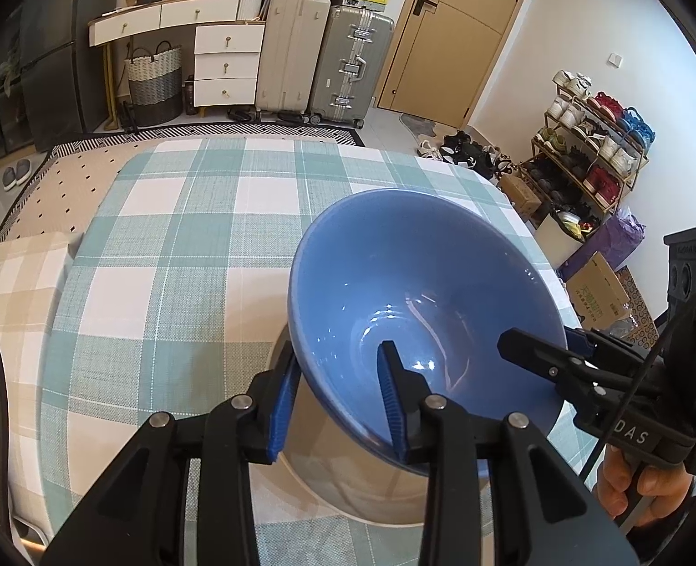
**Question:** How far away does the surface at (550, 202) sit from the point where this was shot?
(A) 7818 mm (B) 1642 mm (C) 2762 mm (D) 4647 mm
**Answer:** B

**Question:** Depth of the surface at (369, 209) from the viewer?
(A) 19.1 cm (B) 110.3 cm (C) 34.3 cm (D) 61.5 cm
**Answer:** A

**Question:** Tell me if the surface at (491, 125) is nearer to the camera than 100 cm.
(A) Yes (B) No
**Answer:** B

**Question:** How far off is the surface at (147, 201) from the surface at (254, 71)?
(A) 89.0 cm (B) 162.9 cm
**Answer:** B

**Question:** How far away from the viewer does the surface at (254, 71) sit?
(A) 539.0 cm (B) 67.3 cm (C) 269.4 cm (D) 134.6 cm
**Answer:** D

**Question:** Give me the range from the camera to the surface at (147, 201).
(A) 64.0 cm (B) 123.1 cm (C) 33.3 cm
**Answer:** C

